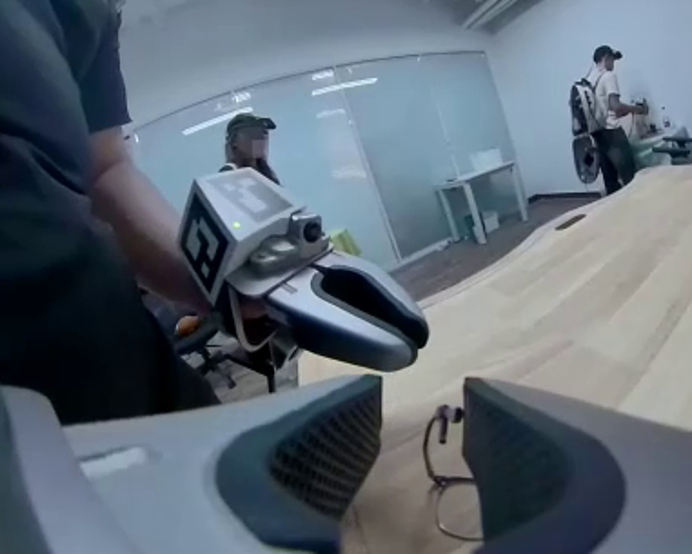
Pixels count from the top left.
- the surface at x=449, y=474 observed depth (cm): 20.2
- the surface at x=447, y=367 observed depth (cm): 32.7
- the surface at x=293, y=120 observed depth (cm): 282.1
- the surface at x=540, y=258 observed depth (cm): 45.7
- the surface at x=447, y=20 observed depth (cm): 276.6
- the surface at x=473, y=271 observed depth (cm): 240.3
